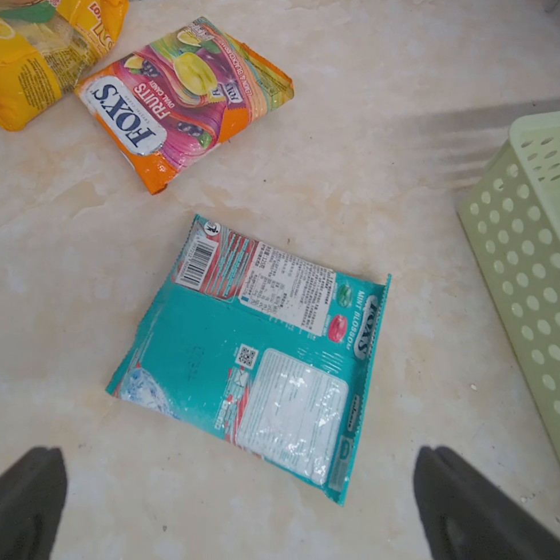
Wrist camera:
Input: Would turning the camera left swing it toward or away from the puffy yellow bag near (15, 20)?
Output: toward
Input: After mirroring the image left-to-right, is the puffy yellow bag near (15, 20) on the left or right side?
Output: right
